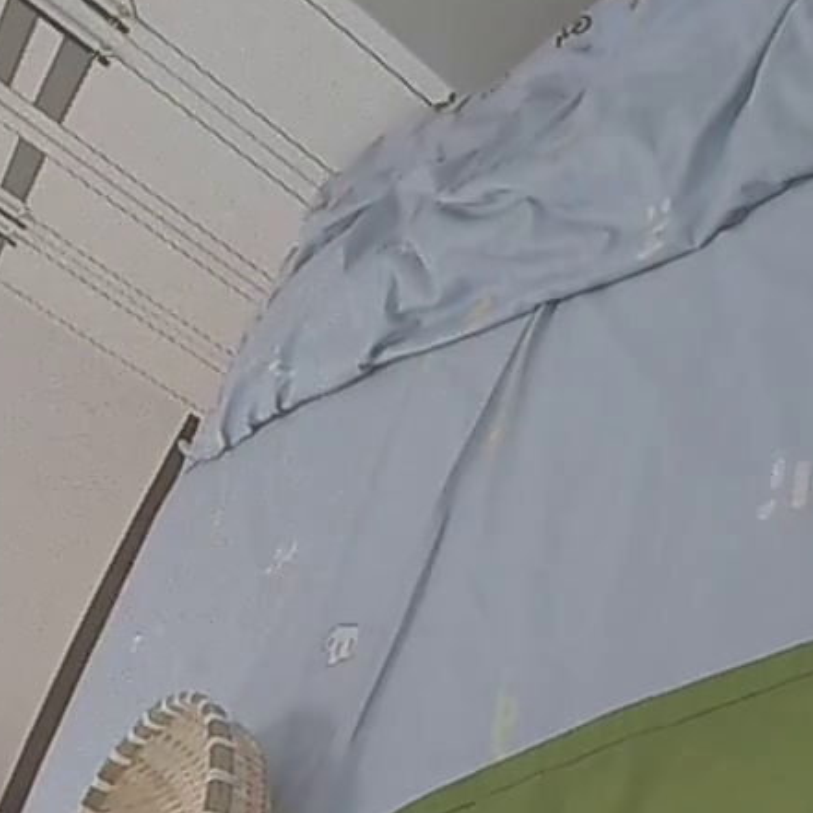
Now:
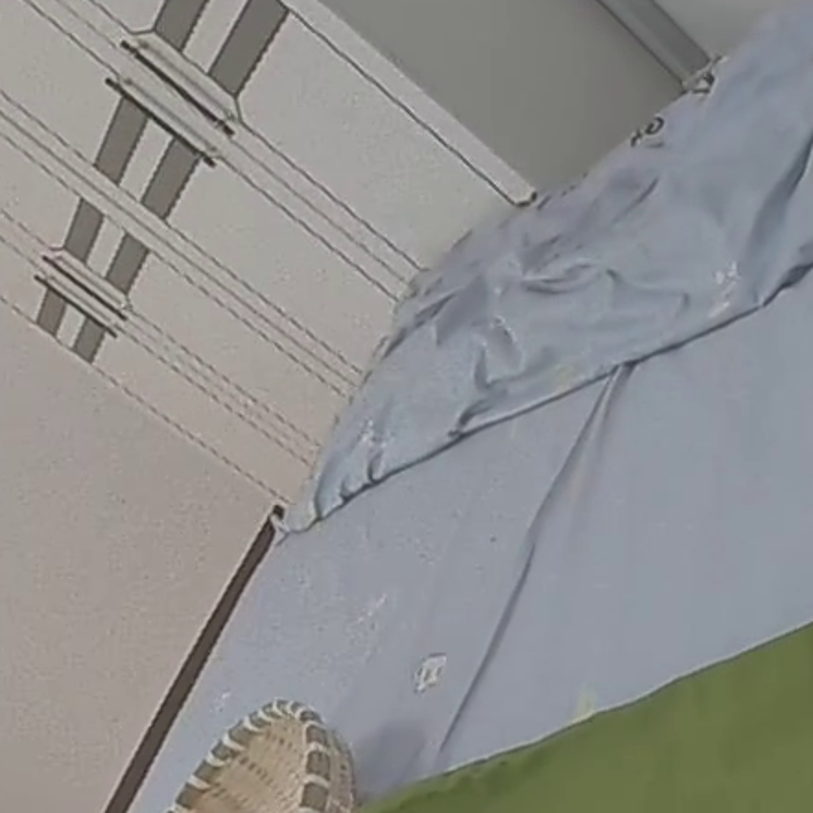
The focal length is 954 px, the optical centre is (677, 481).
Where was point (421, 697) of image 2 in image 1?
[330, 675]
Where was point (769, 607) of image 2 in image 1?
[707, 622]
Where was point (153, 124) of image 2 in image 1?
[44, 22]
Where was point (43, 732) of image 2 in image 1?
out of view
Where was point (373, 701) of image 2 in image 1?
[281, 676]
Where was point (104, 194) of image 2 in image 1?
out of view
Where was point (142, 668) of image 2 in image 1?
[62, 583]
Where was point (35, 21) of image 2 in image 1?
out of view
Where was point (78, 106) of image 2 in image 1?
out of view
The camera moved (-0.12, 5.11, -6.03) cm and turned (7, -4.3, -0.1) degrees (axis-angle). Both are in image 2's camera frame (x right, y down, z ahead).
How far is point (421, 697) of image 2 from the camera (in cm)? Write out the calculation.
Same point in image 1: (330, 675)
Lens distortion: too large to triangulate
Depth by eye ≈ 70.7 cm
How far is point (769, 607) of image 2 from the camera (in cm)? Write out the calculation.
Same point in image 1: (707, 622)
Lens distortion: small
With the camera's turn undone = (707, 622) rotated by (-7, 4.3, 0.1) degrees = (780, 745)
Parallax in y = 745 − 607 = 138 px
Pixels from centre = 745 − 481 = 264 px
Depth = (focal length × move down − pixels from centre × move ahead) ÷ parallax = (954 × 5.11 − 264 × (-6.03)) ÷ 138 = (4874.94 − (-1591.92)) ÷ 138 = 6466.86 ÷ 138 = 46.9 cm
